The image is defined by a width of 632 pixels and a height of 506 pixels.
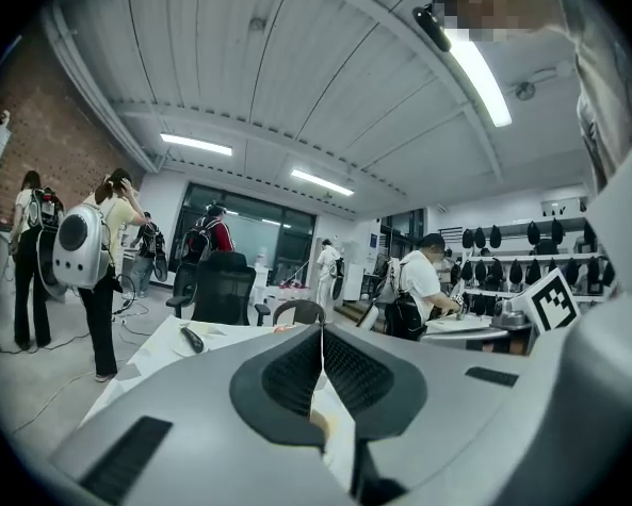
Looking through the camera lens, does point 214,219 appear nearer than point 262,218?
Yes

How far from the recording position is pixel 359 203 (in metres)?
4.226

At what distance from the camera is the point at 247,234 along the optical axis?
12.937 feet

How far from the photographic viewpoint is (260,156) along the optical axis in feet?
8.712

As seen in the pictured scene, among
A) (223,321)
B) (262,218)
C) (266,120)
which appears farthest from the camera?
(262,218)

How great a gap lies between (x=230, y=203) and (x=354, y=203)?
332.6 cm

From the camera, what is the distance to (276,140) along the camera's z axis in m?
2.026

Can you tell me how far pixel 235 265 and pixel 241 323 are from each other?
494 millimetres

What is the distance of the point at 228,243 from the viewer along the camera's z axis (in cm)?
158.9

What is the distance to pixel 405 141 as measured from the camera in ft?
5.867

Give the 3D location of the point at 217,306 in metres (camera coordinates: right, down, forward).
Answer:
(-0.802, 0.441, 1.178)

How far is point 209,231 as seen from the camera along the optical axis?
1514mm

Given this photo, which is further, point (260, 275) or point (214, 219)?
point (260, 275)

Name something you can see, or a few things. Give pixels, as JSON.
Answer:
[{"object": "bowl", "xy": [322, 423]}, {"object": "plate", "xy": [181, 346]}]

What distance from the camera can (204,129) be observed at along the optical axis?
6.218 ft

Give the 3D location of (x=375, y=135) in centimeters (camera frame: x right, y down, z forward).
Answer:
(82.2, -162.6, 183.8)

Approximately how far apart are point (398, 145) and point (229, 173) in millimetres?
3615

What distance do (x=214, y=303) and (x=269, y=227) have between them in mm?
3271
